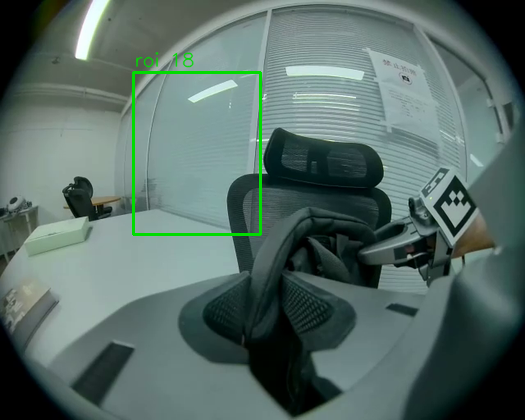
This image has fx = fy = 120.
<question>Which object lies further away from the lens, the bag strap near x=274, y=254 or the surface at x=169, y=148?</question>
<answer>The surface at x=169, y=148, it's more distant.</answer>
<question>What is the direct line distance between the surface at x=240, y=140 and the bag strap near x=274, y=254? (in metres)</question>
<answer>I get 0.551 meters.</answer>
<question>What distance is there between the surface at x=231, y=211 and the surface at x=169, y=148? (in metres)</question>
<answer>About 0.822 meters, straight-line.</answer>
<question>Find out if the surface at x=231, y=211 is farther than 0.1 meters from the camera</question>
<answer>Yes</answer>
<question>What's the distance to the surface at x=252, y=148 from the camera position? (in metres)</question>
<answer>0.487 meters.</answer>
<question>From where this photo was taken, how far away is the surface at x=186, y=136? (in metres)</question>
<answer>The camera is 0.622 meters from the surface at x=186, y=136.</answer>
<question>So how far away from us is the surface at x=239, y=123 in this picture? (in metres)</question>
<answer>The surface at x=239, y=123 sits about 0.495 meters away.</answer>
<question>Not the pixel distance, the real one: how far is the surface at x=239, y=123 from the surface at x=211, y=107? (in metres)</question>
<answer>Roughly 0.239 meters.</answer>
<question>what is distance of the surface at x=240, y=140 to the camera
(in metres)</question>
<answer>Around 0.508 meters.</answer>
